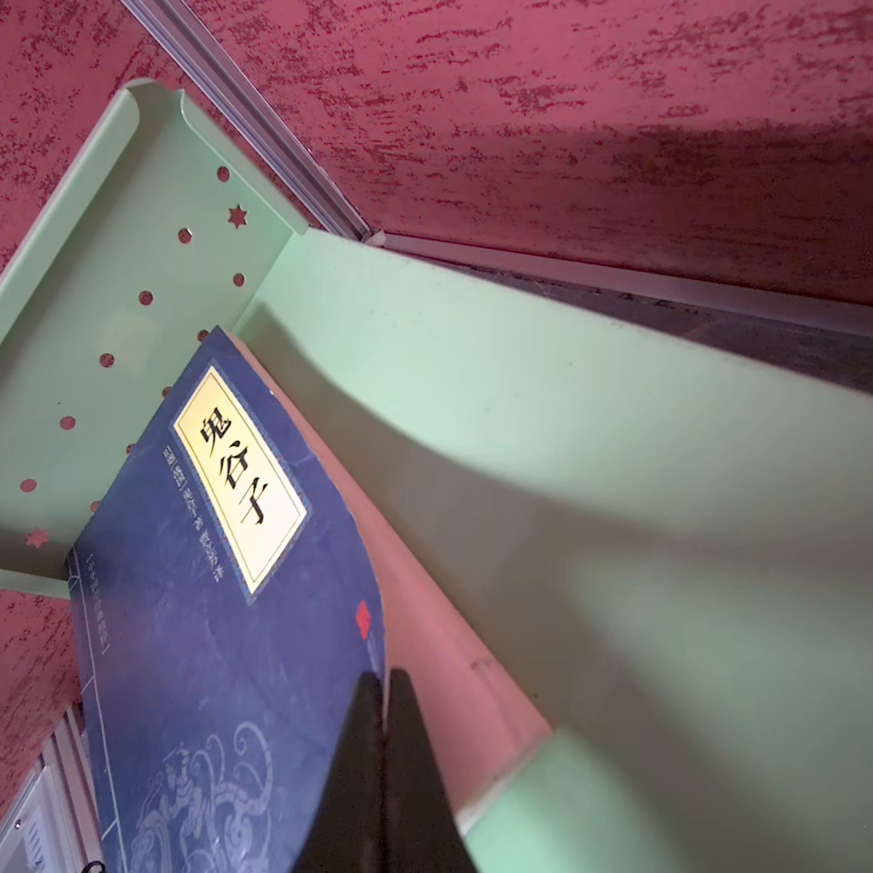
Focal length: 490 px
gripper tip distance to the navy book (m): 0.078
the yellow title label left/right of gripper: left
